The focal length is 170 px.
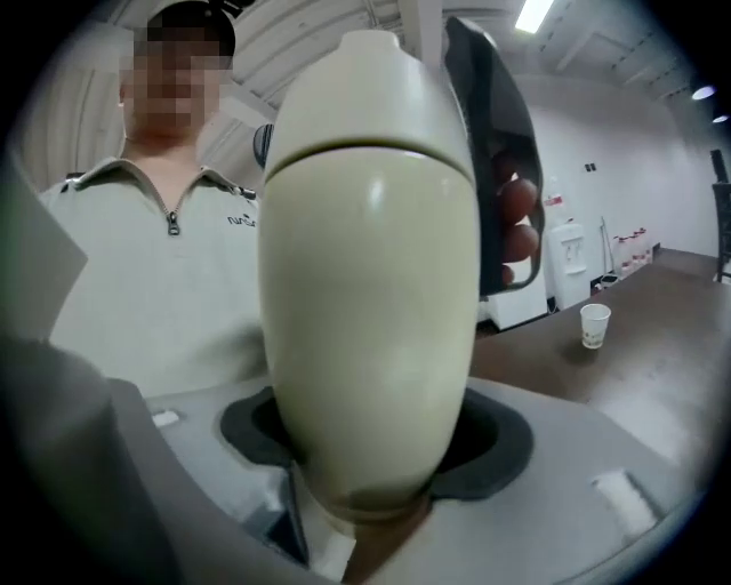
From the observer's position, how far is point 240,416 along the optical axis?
0.215 feet

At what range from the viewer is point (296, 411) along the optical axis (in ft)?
0.217

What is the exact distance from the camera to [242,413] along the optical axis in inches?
2.65
